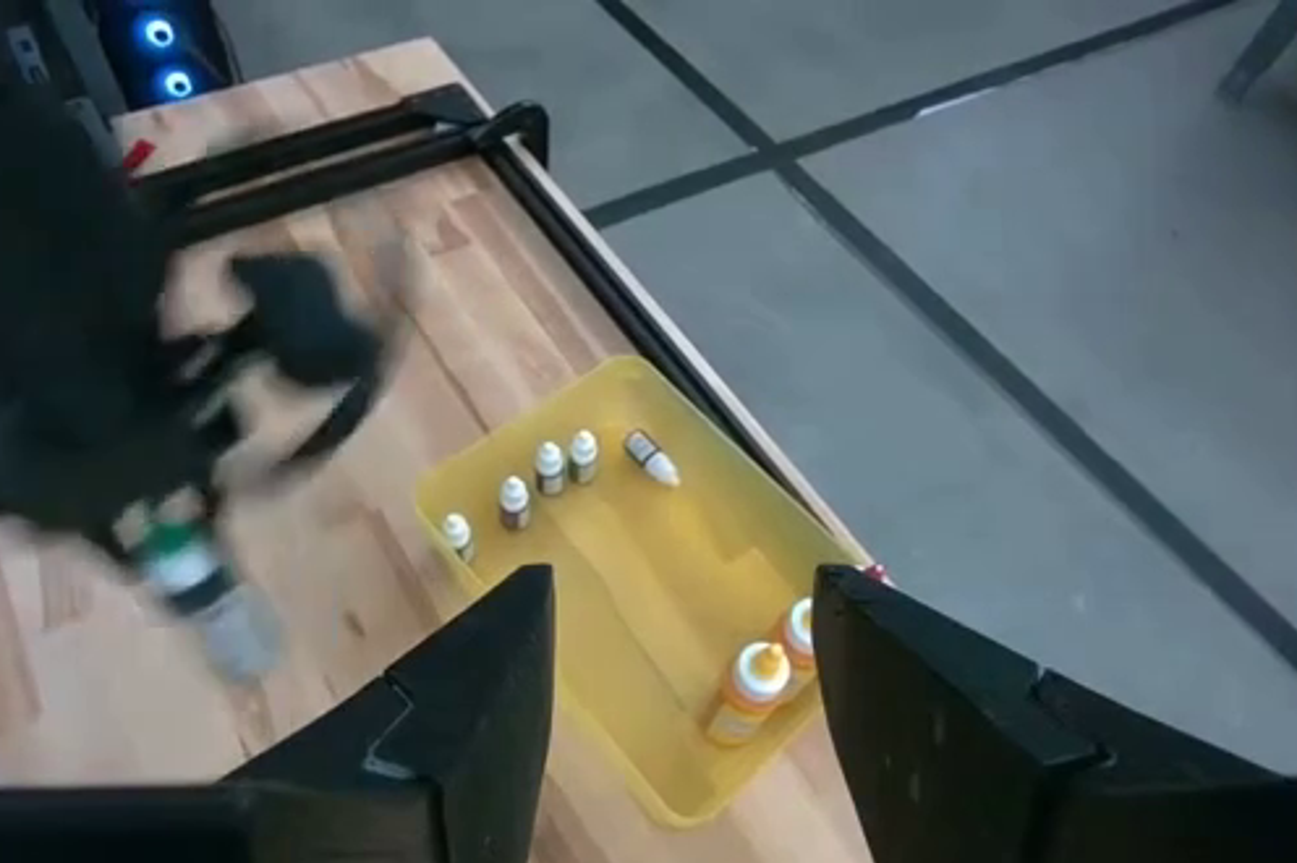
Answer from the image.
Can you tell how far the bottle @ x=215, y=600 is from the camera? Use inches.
13.8 in
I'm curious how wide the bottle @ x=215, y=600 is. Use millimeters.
27 mm
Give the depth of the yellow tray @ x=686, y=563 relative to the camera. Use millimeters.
572 mm
